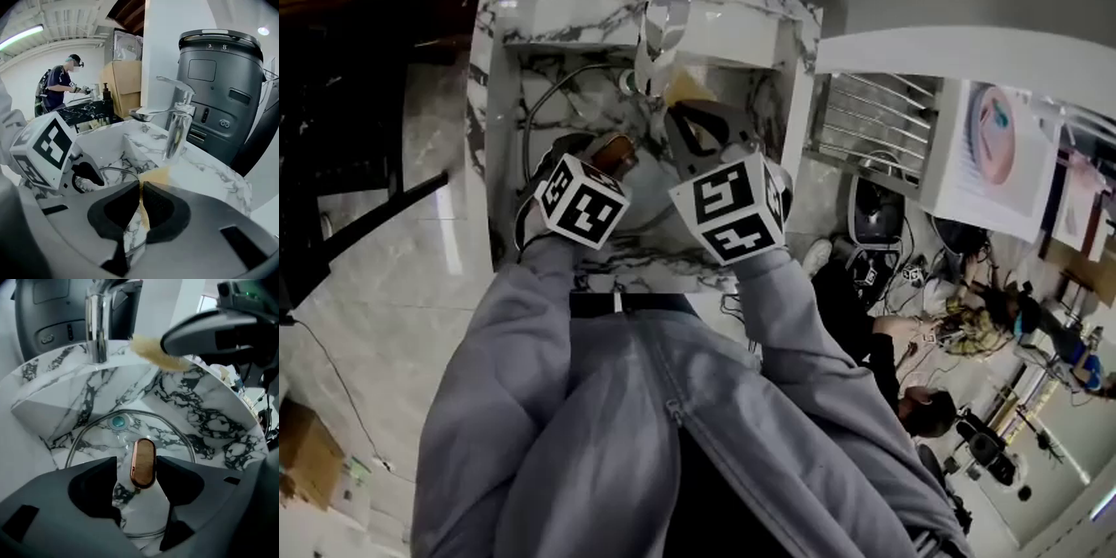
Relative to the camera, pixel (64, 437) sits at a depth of 16.5 cm.
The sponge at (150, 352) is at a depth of 8.6 cm.
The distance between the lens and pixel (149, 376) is 24.1 cm.
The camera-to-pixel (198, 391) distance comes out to 20.5 cm.
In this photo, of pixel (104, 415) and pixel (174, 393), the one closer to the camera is pixel (104, 415).
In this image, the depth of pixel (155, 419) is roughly 25.5 cm.
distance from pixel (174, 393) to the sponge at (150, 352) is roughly 21.3 cm
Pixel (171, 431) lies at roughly 23.7 cm from the camera.
